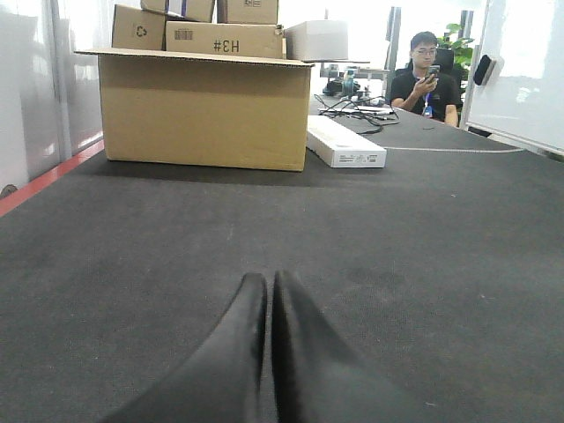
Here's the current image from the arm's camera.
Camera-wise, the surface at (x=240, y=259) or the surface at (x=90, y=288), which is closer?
the surface at (x=90, y=288)
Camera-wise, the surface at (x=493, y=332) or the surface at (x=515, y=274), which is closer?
the surface at (x=493, y=332)
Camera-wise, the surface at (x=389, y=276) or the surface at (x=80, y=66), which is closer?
the surface at (x=389, y=276)
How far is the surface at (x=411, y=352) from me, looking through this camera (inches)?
~15.9 inches
